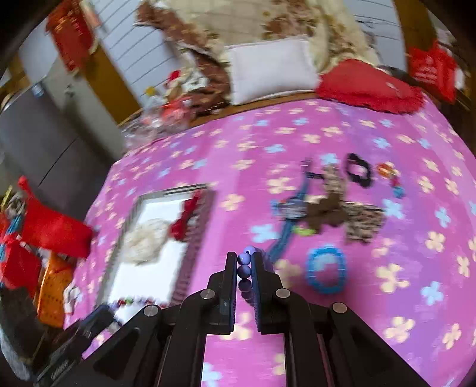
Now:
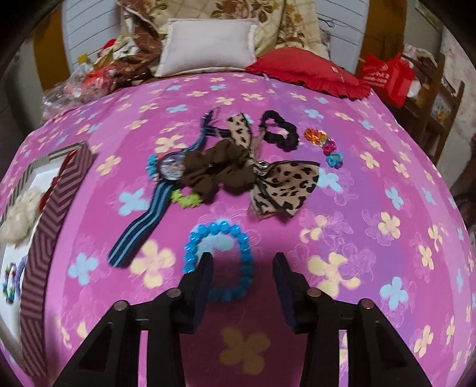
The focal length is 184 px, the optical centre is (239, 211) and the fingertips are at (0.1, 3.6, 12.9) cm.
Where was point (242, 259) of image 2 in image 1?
[340, 269]
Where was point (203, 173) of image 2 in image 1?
[316, 215]
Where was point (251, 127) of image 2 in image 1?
[340, 170]
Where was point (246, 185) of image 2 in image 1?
[341, 221]
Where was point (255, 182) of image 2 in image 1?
[347, 219]
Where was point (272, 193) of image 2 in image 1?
[357, 226]
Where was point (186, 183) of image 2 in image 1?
[304, 221]
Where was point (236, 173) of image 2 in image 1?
[337, 215]
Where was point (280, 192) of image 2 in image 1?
[362, 226]
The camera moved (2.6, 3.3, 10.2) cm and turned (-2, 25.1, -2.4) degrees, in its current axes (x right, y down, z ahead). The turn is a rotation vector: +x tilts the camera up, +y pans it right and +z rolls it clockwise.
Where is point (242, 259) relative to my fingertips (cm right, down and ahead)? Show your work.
Same point in image 1: (340, 269)
Lens distortion: too large to triangulate
Depth by eye ≈ 14.2 cm
Right of the camera = (x - centre x) * depth / focal length = (242 - 239) * 14.2 / 184 = 0.2 cm
Down from the camera = (y - centre y) * depth / focal length = (259 - 211) * 14.2 / 184 = 3.7 cm
Offset = (right, down, depth) - fingertips = (0.2, 3.7, 14.2) - (0.1, 3.6, 12.9) = (0.1, 0.1, 1.3) cm
If I closed now, would that point be between the fingertips? maybe
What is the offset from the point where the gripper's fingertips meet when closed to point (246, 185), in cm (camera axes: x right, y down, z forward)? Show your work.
Same point in image 1: (341, 221)
Lens distortion: too large to triangulate
Depth by eye ≈ 16.3 cm
Right of the camera = (x - centre x) * depth / focal length = (246 - 239) * 16.3 / 184 = 0.6 cm
Down from the camera = (y - centre y) * depth / focal length = (185 - 211) * 16.3 / 184 = -2.3 cm
Offset = (right, down, depth) - fingertips = (0.6, -2.3, 16.3) - (0.1, 3.6, 12.9) = (0.5, -5.9, 3.4) cm
If I closed now, would that point be between the fingertips? no
